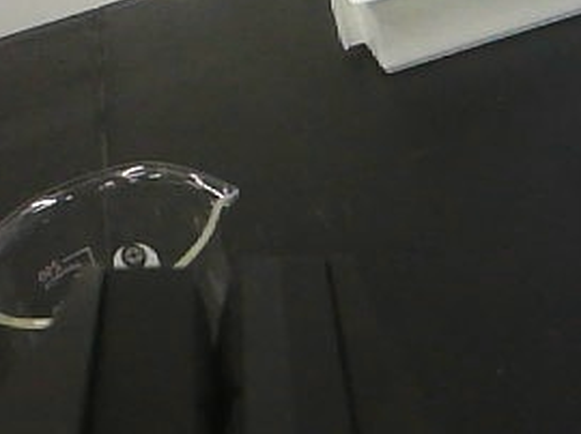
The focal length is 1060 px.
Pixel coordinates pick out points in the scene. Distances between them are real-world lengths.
A straight line from point (112, 261) to point (265, 398) would be 27.5 cm long.
As for point (347, 413) and point (465, 183), the farther away is point (465, 183).
Between point (409, 329) and point (110, 69), the one more in the foreground is point (409, 329).
In this image, the depth of point (112, 261) is roughly 36.0 cm.
